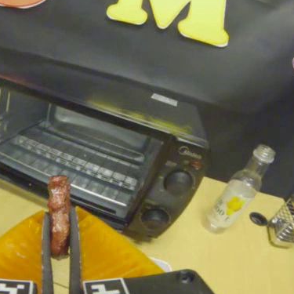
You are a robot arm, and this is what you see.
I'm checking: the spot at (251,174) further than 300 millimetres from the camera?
Yes.

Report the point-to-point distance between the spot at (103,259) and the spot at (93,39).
688 millimetres.

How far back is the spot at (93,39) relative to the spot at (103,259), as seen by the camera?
548 millimetres.

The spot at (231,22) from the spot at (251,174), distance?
466 millimetres.

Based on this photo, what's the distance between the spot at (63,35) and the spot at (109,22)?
143 millimetres.

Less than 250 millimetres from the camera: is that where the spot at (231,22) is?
No.

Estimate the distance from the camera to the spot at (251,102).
682 millimetres.

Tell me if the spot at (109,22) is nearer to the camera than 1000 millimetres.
Yes.

